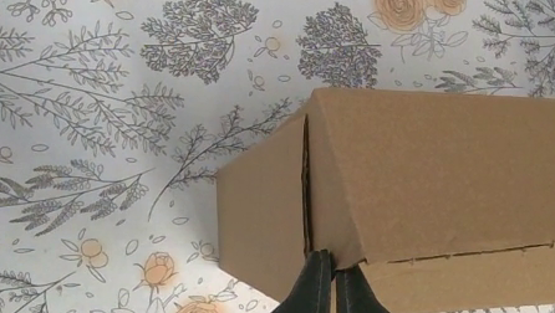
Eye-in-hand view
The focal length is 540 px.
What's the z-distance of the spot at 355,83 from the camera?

The camera is 36.1cm from the spot at 355,83.

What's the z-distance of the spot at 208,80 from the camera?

The camera is 33.8cm from the spot at 208,80.

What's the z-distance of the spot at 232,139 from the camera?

The camera is 33.8cm from the spot at 232,139.

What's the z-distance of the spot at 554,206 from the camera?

The camera is 14.4cm from the spot at 554,206.

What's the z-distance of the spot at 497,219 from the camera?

The camera is 13.7cm from the spot at 497,219.

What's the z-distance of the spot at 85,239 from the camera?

The camera is 31.2cm from the spot at 85,239.

